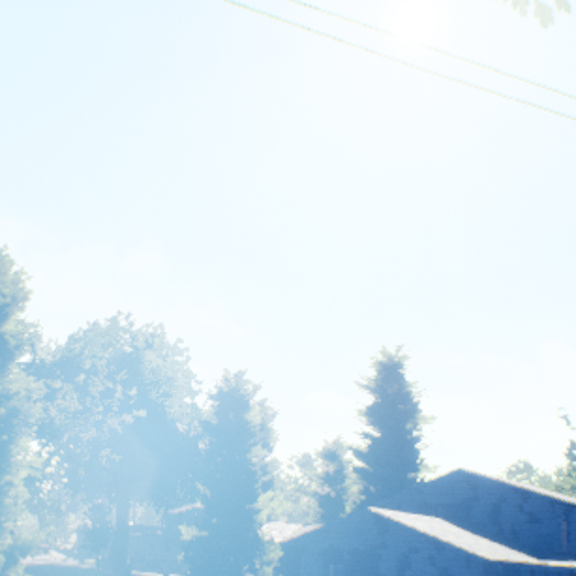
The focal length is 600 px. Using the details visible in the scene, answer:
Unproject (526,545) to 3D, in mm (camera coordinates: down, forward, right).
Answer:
(15637, 37457, 13861)

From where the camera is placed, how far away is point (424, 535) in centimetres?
3043

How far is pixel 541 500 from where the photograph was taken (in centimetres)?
3790

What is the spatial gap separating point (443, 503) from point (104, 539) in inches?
1467

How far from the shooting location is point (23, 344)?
2551 centimetres

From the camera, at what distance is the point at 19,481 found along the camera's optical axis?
23402 mm

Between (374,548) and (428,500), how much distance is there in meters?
11.0

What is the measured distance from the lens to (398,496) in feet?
144

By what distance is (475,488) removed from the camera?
40575 millimetres

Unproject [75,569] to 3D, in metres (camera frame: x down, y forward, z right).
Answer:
(32.82, 62.72, -24.47)

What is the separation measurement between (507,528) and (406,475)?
21.0 m

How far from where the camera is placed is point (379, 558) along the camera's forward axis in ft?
105

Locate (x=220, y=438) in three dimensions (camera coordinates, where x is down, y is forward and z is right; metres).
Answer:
(10.50, 40.29, -4.76)

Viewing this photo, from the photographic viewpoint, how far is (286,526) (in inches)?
2262

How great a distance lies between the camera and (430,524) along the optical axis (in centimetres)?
3385

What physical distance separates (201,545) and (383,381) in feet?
115
